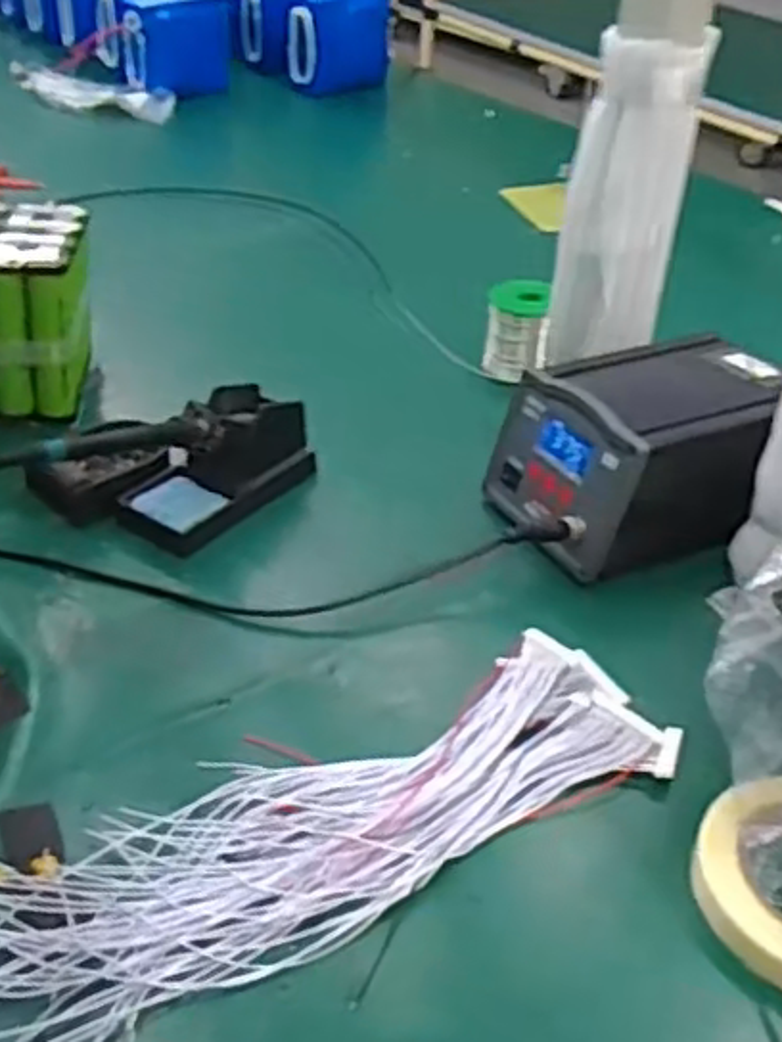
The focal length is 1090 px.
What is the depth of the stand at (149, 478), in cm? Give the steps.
Opposite edges: (47, 506), (301, 403)
Physical size ≈ 20.8 cm
Size in the image = √((301 - 47)² + (506 - 403)²) = 274 px
Distance from the camera = focal length × physical size / size in the image = 1090 × 20.8 / 274 = 82.7 cm
